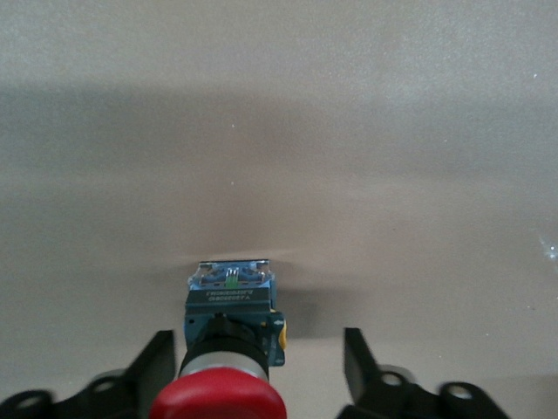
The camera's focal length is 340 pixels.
### Tell me the sideways offset of the red button at pixel (214, 393) relative to the end effector. Roughly is fine.
It comes to 8 millimetres left.

